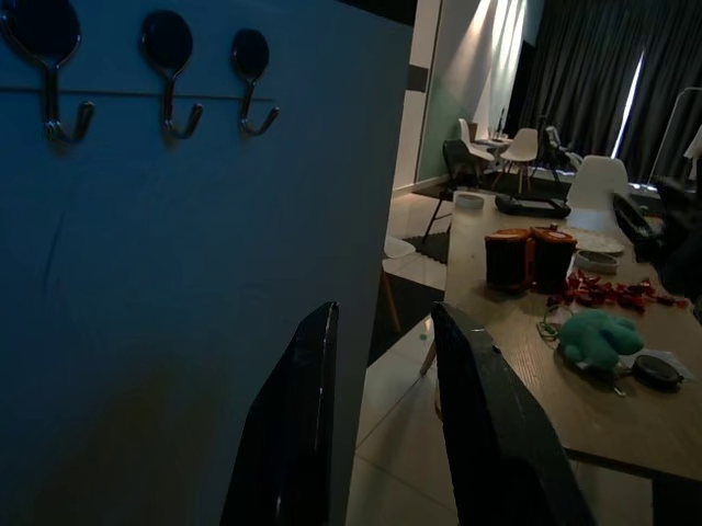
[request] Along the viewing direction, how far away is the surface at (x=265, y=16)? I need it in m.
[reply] 0.211 m
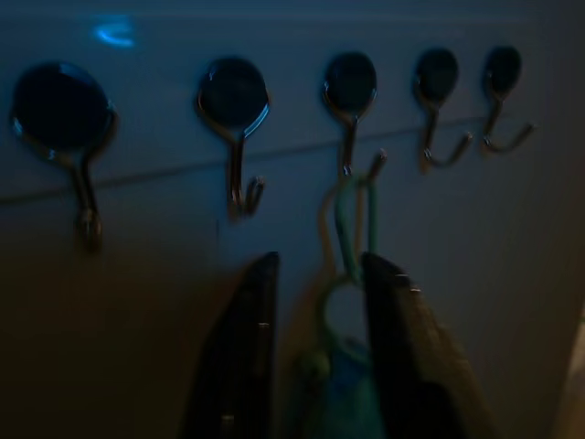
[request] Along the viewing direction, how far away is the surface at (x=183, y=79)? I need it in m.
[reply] 0.101 m
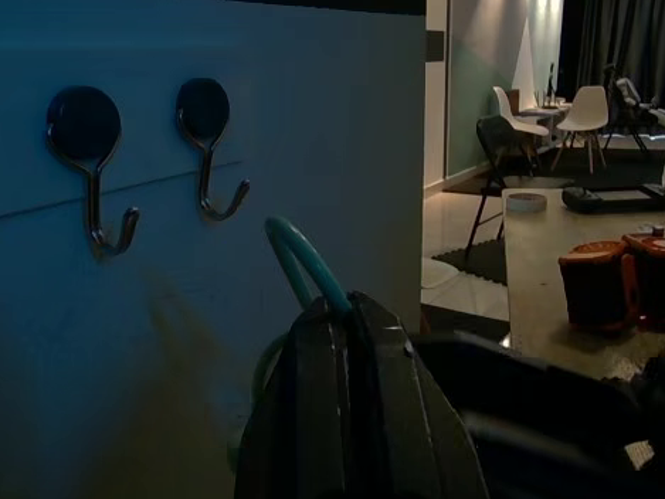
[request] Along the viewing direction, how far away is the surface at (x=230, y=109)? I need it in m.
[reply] 0.201 m
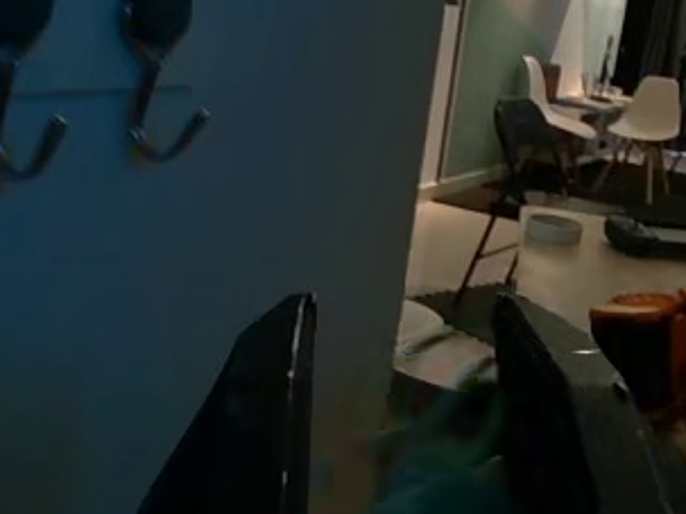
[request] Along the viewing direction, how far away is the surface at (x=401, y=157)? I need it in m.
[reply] 0.357 m
